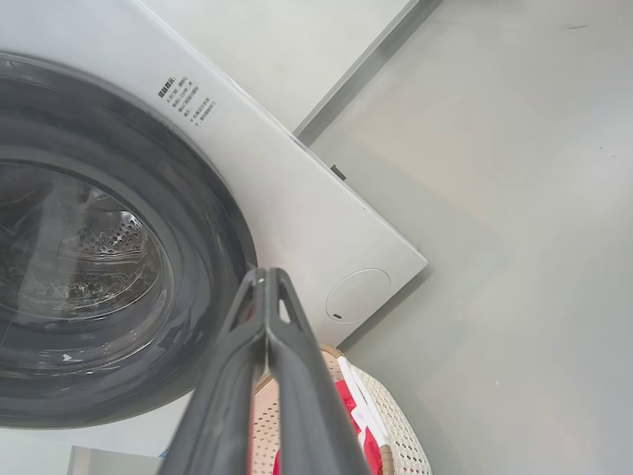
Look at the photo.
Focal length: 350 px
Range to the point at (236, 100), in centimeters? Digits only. 36.2
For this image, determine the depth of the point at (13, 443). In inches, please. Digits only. 35.5
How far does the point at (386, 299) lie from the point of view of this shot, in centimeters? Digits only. 57.9
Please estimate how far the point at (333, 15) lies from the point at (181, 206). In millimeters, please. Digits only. 789
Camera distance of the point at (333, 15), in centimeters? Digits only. 93.2
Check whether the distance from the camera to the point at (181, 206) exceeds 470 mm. no
